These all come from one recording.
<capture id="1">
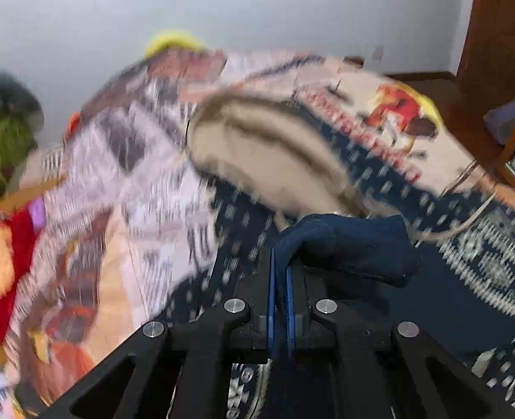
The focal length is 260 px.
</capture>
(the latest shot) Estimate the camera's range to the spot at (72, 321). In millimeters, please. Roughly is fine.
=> 257
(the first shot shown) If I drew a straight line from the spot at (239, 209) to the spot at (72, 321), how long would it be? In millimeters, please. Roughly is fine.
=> 270
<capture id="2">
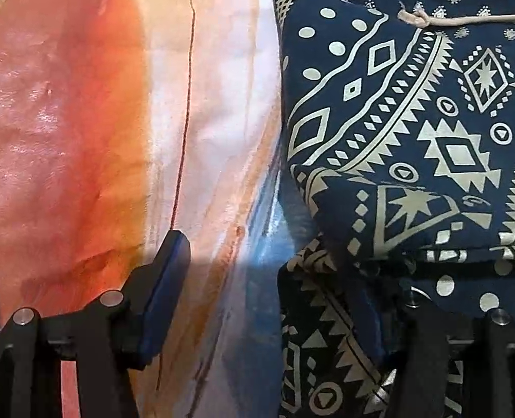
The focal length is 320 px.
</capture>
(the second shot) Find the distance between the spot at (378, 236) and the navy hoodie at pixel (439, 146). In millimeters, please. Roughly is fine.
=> 58
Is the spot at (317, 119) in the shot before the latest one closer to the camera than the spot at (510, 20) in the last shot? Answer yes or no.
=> No
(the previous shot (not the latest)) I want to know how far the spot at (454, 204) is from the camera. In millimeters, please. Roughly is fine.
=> 253
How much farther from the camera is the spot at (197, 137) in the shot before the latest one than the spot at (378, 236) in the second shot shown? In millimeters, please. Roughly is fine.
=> 283
